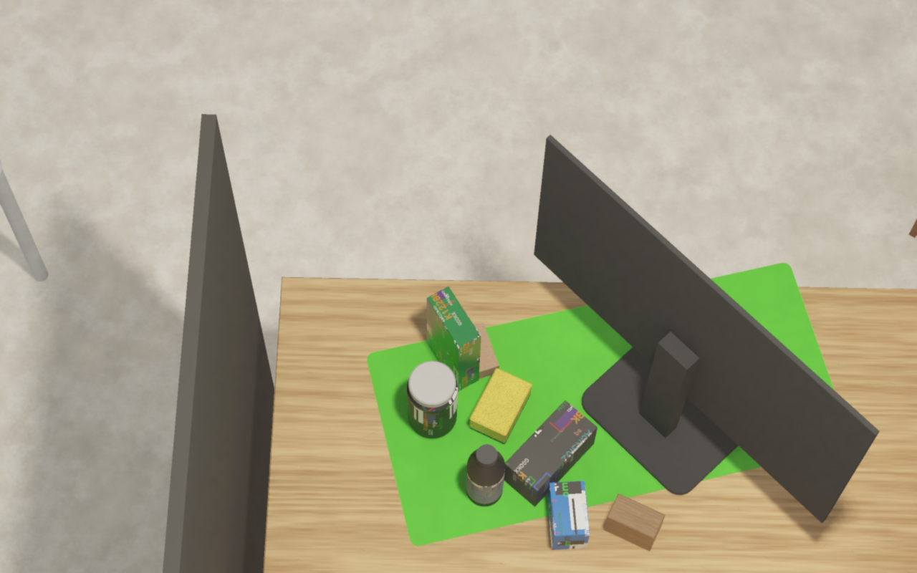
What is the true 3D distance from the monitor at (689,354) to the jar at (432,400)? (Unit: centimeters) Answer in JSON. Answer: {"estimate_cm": 38}
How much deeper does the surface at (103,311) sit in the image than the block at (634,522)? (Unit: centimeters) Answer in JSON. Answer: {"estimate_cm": 86}
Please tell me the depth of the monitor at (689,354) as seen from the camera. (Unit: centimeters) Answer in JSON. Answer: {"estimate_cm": 258}
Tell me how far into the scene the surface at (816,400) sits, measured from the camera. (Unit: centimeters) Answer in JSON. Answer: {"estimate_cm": 238}
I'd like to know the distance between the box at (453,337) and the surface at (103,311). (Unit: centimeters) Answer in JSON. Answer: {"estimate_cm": 109}
